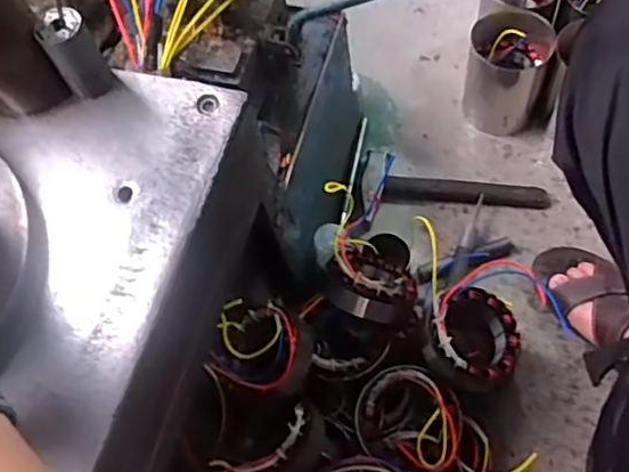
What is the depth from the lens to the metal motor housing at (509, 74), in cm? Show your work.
Edge pixels: (509, 10), (509, 137)
Real size parallel to the image plane ≈ 19.8 cm
Size in the image = 137 − 10 = 127 px
Focal length ≈ 660 px
Distance from the camera = focal length × real size ÷ size in the image = 660 × 19.8 ÷ 127 = 102.9 cm
